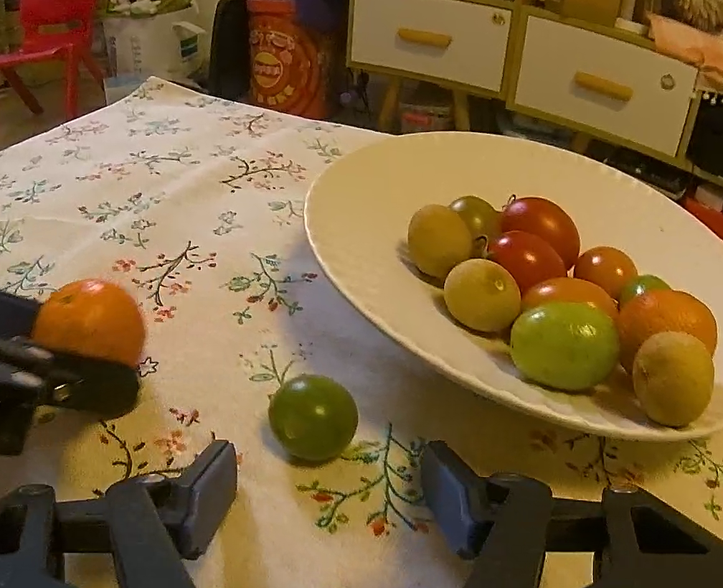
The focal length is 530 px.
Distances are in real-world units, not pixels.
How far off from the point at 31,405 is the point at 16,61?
1546 mm

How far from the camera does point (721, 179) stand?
891 mm

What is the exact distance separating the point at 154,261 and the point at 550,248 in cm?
18.2

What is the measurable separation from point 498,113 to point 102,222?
104.9 centimetres

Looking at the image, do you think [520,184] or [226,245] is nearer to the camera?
[226,245]

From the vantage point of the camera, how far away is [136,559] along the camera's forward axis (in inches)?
2.48

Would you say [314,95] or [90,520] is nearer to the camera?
[90,520]

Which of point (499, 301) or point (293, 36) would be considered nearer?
point (499, 301)

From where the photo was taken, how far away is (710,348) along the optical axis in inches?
5.85

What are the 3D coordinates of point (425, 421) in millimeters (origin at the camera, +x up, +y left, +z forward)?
(-43, -22, 178)

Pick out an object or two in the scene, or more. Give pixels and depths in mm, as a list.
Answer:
- red chair (53, 31): 1325 mm
- white plate (354, 218): 220 mm
- small green tomato (313, 417): 153 mm

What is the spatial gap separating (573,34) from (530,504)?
3.540 ft

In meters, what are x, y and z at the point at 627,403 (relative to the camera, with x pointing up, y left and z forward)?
(-0.033, -0.085, 0.152)

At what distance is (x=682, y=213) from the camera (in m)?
0.252

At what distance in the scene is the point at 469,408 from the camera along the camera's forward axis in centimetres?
18.4

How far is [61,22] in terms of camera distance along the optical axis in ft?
4.303

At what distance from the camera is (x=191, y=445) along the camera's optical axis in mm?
164

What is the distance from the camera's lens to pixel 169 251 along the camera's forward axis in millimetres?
256
